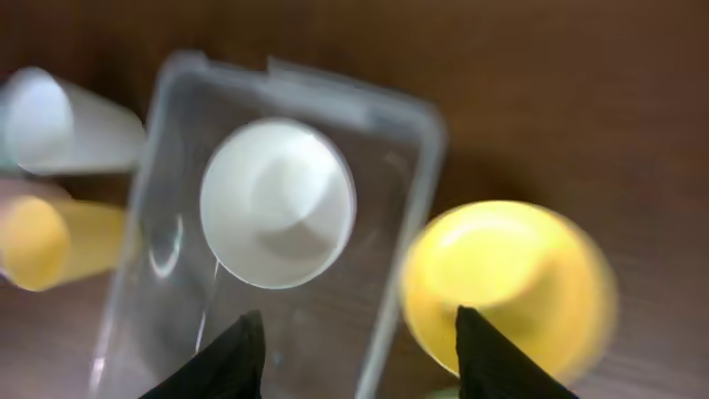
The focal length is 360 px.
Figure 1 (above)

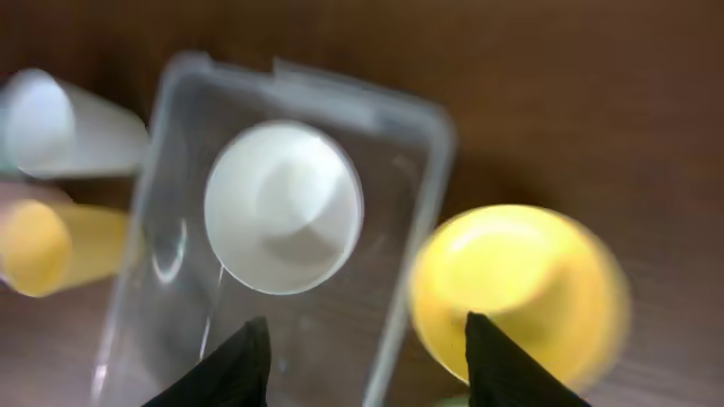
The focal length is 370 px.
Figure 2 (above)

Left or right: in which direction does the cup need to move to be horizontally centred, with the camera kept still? right
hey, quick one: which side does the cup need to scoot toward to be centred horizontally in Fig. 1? right
